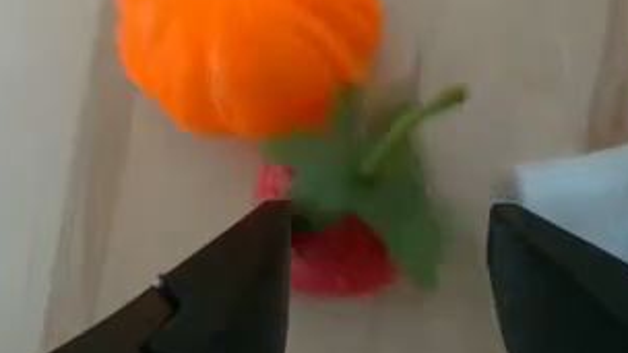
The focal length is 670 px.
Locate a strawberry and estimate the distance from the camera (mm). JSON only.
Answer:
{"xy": [335, 254], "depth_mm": 126}

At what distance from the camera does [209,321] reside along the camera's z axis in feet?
0.223

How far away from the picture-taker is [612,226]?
11.3cm

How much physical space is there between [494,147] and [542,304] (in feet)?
0.187

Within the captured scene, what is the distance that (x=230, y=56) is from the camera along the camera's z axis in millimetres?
114

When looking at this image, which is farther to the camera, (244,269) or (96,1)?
(96,1)

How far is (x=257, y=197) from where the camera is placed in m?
0.144

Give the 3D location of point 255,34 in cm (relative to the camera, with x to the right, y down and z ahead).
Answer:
(-1.0, -2.4, 11.3)

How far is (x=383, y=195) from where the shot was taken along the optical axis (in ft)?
0.407

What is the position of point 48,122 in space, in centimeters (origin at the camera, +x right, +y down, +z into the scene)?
(-6.1, -1.3, 15.6)

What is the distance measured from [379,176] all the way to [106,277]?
0.065 meters

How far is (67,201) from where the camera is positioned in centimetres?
15.2

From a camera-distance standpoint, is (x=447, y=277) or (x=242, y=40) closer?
(x=242, y=40)

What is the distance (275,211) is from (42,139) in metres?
0.079

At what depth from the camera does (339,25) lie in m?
0.116

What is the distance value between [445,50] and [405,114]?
0.055 feet

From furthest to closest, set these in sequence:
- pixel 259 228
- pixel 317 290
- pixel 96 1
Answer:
pixel 96 1
pixel 317 290
pixel 259 228

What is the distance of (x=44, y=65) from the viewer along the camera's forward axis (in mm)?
158
